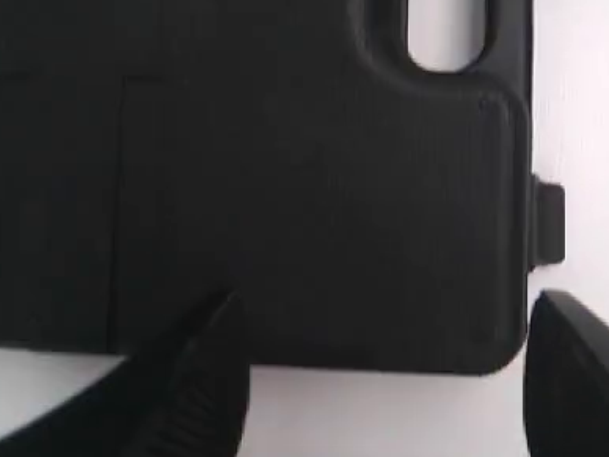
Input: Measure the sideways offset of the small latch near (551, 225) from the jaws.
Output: 0.056 m to the right.
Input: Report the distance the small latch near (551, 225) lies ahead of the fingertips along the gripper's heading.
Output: 0.126 m.
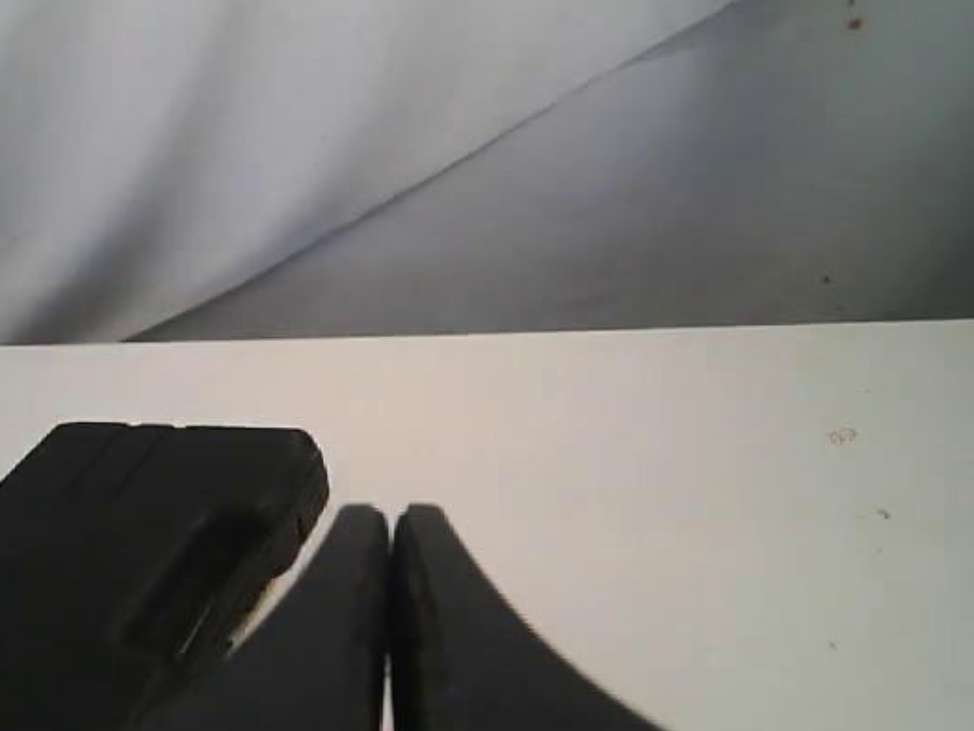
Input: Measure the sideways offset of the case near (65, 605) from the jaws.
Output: 0.170 m to the left.
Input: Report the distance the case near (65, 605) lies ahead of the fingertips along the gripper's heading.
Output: 0.334 m.
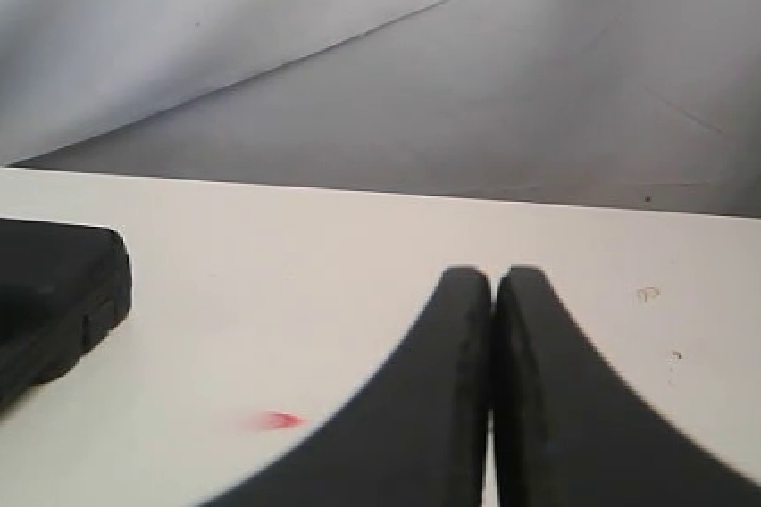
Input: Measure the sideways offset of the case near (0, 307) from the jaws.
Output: 0.253 m to the left.
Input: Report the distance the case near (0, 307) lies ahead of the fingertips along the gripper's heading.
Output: 0.312 m.
